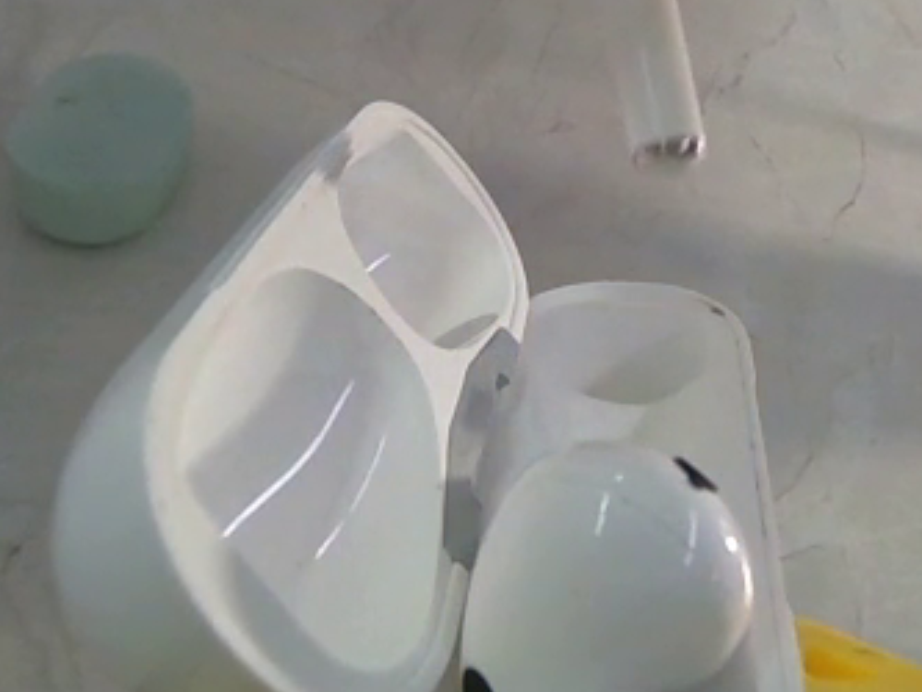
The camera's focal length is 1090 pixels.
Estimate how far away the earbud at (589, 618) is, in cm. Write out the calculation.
Physical size ≈ 1.4 cm
Opposite edges: (469, 588), (732, 654)
Apparent size = √((732 − 469)² + (654 − 588)²) = 271 px
Depth = focal length × physical size / apparent size = 1090 × 1.4 / 271 = 5.6 cm
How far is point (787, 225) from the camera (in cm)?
38.8
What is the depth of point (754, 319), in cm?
34.9
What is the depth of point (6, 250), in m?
0.284
